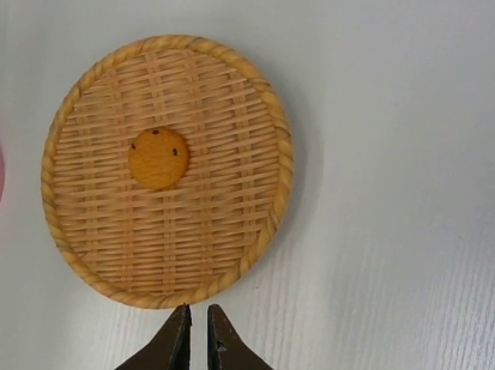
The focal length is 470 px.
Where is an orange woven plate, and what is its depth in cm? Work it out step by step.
Location: (219, 114)
Edges: (167, 35), (167, 308)
Span in the image = 308 - 35 = 273 px
Physical span: about 17.6 cm
Depth = focal length * physical span / span in the image = 470 * 17.6 / 273 = 30.3 cm
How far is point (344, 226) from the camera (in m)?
0.28
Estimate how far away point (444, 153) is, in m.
0.27
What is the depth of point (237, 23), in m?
0.31
